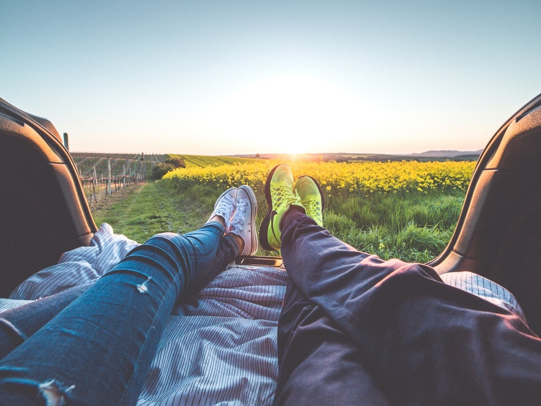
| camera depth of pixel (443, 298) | 38.0 cm |
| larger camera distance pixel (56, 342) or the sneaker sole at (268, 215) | The sneaker sole at (268, 215) |
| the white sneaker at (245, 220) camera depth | 92.7 cm |
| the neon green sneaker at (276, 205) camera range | 96.9 cm |
